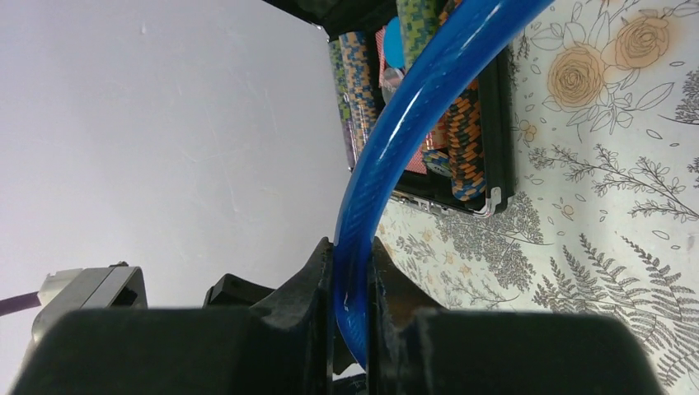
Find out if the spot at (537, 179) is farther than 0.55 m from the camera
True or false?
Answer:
False.
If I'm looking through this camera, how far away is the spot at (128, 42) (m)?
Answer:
0.518
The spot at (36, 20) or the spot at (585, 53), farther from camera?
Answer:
spot at (36, 20)
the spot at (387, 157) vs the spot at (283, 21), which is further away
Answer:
spot at (283, 21)
